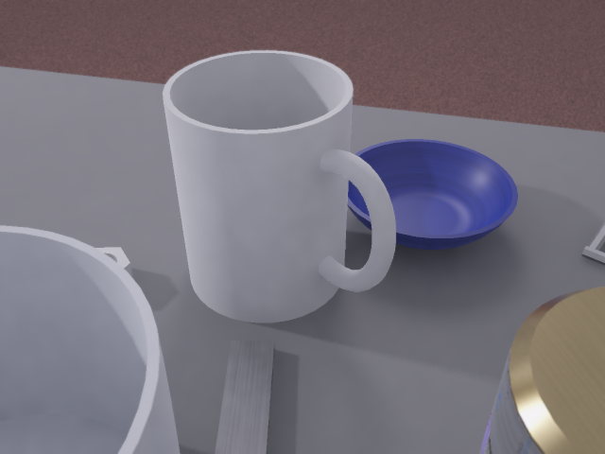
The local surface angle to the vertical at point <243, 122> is 0 degrees.
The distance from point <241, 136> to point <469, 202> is 18.1 cm.
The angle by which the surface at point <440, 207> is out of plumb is 90 degrees.
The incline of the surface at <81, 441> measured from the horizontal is 0 degrees.
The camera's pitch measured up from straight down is 52 degrees.
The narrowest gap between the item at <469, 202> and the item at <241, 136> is 0.7 cm.
